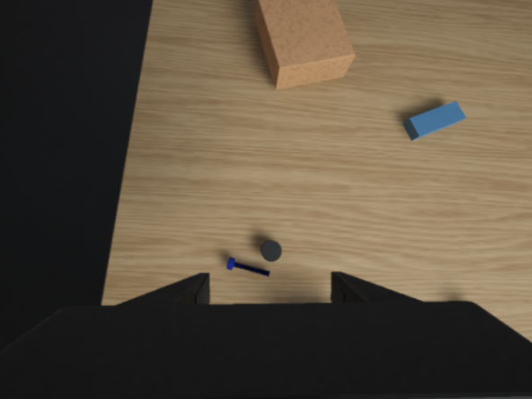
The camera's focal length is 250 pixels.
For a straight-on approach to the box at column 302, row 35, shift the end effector 3.5 cm right and 19.4 cm up.
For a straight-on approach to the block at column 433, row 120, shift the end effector 18.5 cm right and 10.9 cm up.
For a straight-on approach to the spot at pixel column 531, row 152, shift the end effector 31.6 cm right and 7.4 cm up.
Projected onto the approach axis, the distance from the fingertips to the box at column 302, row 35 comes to 15.0 cm.
